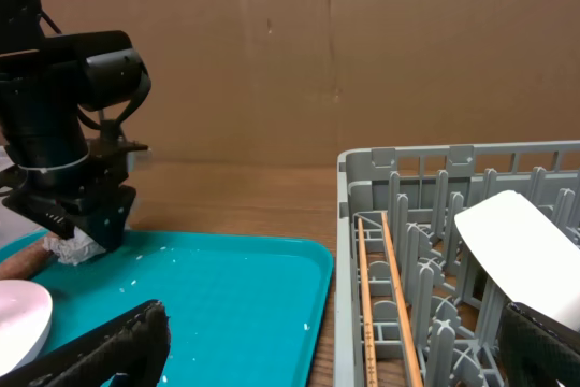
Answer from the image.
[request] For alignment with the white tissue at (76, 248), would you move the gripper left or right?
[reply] left
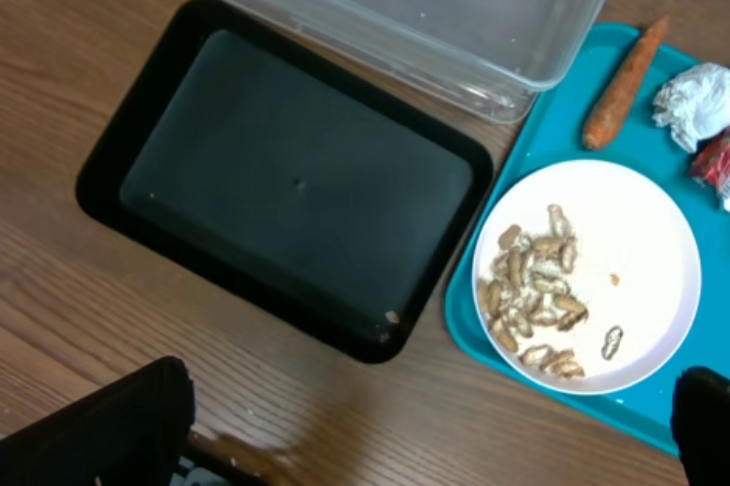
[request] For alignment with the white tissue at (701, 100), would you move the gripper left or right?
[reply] right
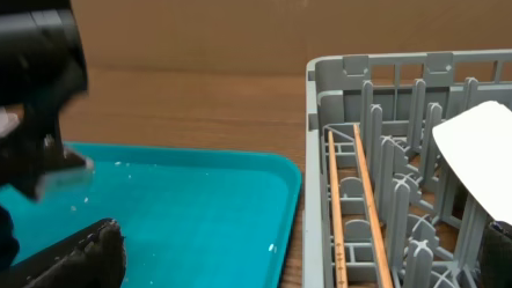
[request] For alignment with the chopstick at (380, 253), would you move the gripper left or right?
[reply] right
